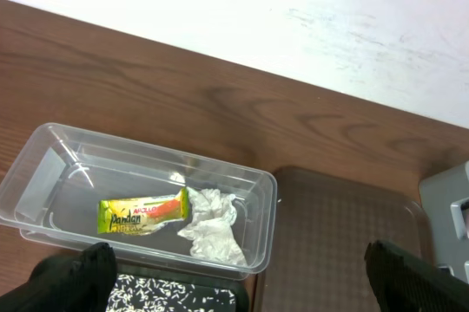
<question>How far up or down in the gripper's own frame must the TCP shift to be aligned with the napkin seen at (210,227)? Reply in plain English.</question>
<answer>The TCP, moving up or down in the gripper frame to center on the napkin seen at (210,227), needs to go 195 millimetres down.</answer>
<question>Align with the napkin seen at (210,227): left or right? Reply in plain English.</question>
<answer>In the photo, the napkin seen at (210,227) is found to the left of the gripper.</answer>
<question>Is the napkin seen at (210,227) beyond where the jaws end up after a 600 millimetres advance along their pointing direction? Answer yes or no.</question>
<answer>no</answer>
